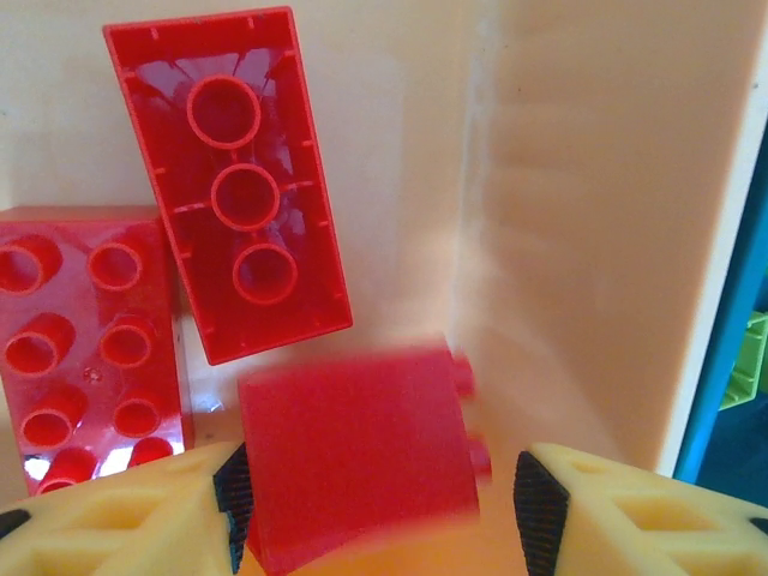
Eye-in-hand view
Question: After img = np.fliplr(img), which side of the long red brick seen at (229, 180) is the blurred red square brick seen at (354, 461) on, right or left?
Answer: left

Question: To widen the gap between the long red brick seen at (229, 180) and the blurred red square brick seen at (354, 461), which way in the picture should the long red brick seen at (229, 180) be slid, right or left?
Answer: left

